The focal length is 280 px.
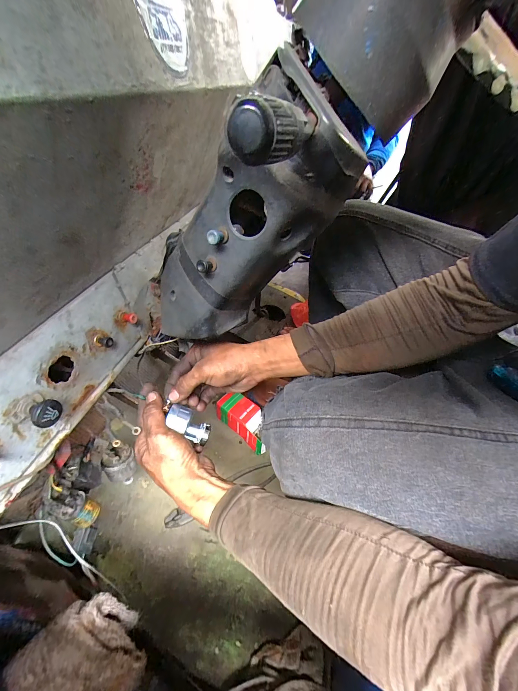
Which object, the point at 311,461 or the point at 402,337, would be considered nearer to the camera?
the point at 311,461

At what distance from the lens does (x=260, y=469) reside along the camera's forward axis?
0.64 meters

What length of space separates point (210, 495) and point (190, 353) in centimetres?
18.1

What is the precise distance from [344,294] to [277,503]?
334mm

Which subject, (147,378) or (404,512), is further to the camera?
(147,378)

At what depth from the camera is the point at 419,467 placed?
0.23 metres

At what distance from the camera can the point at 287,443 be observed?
0.27m

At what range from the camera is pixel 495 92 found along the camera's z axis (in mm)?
276

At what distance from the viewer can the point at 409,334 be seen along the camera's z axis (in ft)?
1.01

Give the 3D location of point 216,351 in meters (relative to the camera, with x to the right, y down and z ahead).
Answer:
(-0.055, 0.008, 0.355)

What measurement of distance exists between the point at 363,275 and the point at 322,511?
1.130ft

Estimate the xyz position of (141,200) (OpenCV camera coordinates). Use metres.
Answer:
(-0.130, -0.161, 0.306)

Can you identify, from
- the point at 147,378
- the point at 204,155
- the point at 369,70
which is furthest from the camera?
the point at 147,378

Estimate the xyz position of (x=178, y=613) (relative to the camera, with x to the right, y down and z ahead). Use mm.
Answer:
(-134, 447, 458)

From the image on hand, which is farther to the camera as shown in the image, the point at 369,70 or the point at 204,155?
the point at 204,155

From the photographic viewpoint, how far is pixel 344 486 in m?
0.24

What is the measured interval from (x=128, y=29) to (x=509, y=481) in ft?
1.51

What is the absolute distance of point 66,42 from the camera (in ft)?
0.53

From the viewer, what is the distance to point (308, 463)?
252 millimetres

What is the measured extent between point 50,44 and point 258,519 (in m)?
0.36

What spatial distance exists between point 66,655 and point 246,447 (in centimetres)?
45.0

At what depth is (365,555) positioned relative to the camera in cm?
20.4

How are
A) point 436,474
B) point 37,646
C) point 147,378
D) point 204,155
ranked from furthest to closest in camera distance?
point 147,378
point 204,155
point 37,646
point 436,474
